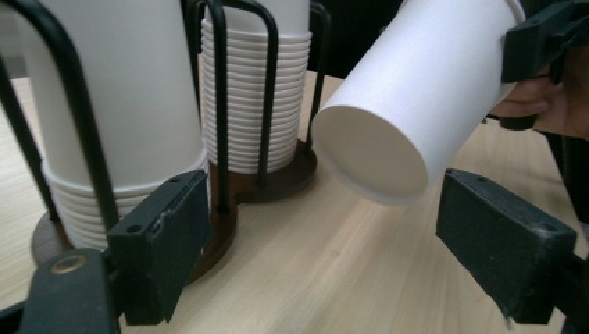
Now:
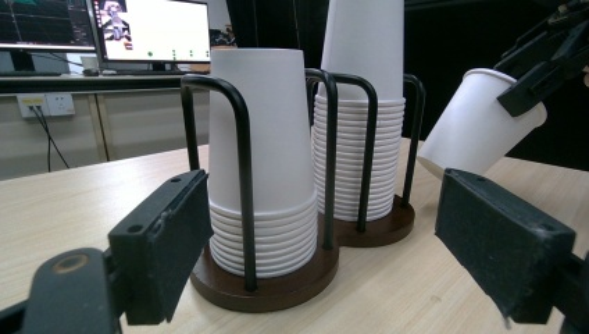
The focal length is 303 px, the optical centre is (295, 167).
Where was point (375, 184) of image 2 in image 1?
[277, 133]
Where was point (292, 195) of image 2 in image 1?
[171, 161]
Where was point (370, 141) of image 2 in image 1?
[270, 84]
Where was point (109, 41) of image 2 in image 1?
out of view
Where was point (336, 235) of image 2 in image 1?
[233, 195]
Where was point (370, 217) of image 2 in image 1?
[271, 169]
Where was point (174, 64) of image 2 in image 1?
out of view
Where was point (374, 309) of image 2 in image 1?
[275, 275]
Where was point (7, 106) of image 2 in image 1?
out of view
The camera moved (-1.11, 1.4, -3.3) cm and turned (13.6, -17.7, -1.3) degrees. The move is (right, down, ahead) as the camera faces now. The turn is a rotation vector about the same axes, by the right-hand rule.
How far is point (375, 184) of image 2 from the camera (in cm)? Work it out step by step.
Same point in image 1: (277, 133)
Lens distortion: small
Corrected for the turn = (277, 133) rotated by (-13.6, 17.7, 1.3) degrees = (373, 207)
Shift in y = 207 − 184 = 23 px
Pixels from centre = 207 − 167 = 40 px
Depth = (focal length × move down − pixels from centre × move ahead) ÷ shift = (303 × 1.4 − 40 × (-3.3)) ÷ 23 = (424.2 − (-132)) ÷ 23 = 556.2 ÷ 23 = 24.2 cm
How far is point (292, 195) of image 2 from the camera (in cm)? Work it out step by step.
Same point in image 1: (171, 161)
Lens distortion: small
Corrected for the turn = (171, 161) rotated by (-13.6, 17.7, 1.3) degrees = (269, 231)
Shift in y = 231 − 195 = 36 px
Pixels from centre = 231 − 167 = 64 px
Depth = (focal length × move down − pixels from centre × move ahead) ÷ shift = (303 × 1.4 − 64 × (-3.3)) ÷ 36 = (424.2 − (-211.2)) ÷ 36 = 635.4 ÷ 36 = 17.6 cm
